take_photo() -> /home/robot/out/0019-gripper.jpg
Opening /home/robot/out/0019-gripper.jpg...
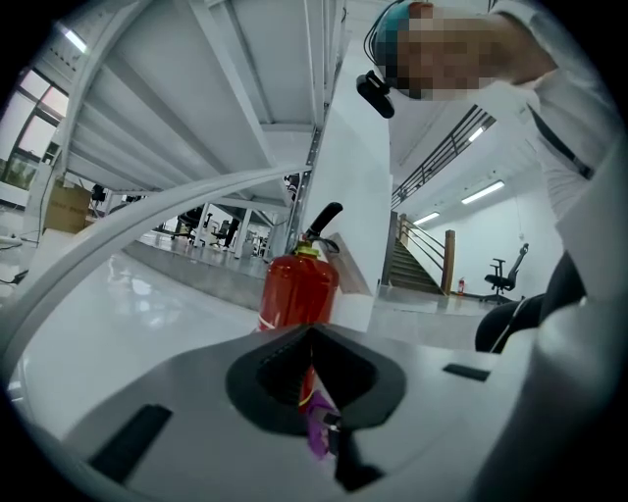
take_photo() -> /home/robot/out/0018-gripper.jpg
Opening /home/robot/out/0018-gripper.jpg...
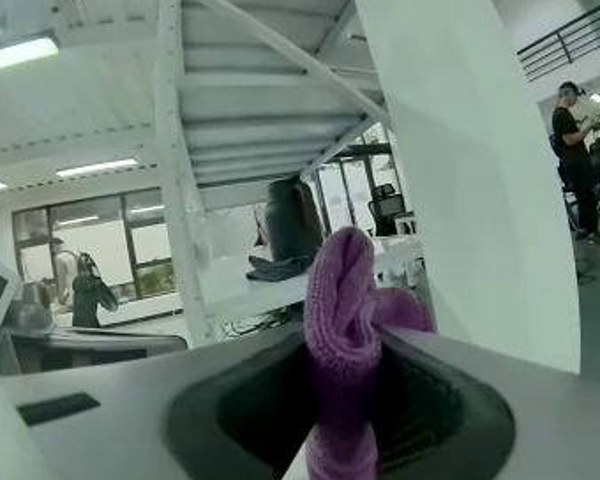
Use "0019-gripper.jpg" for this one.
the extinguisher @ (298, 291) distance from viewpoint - 21.3 cm
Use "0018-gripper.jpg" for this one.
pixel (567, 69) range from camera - 267.3 cm
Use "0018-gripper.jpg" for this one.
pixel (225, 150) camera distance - 88.6 cm
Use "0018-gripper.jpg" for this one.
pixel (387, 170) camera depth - 511.3 cm
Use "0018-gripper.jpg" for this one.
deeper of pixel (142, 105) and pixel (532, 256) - Pixel (142, 105)
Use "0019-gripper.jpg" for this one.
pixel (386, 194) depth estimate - 36.8 cm
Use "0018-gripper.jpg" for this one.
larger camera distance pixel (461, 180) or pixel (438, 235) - Pixel (438, 235)
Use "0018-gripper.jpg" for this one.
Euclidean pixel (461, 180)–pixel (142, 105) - 360.9 cm
